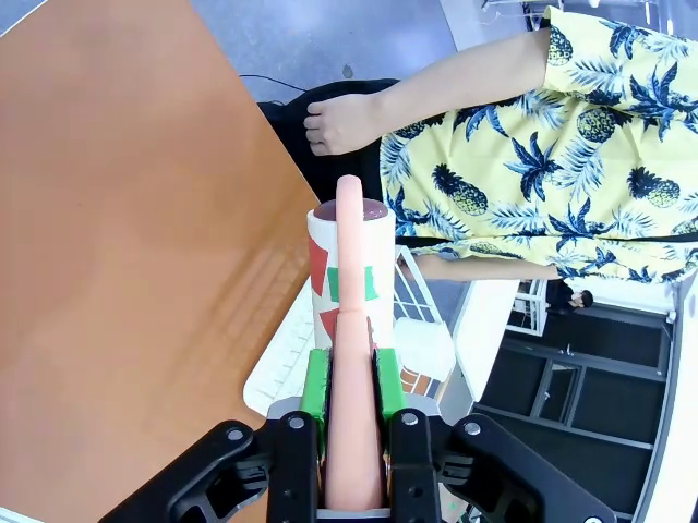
the spot at pixel <673, 210> depth from viewpoint - 44.7 centimetres.
the spot at pixel <235, 130> depth value - 46.6 centimetres.
depth of the spot at pixel <623, 315> - 454.2 centimetres.
the spot at pixel <660, 435> depth value - 317.0 centimetres.
more distant: the spot at pixel <170, 95> or the spot at pixel <88, 111> - The spot at pixel <170, 95>.
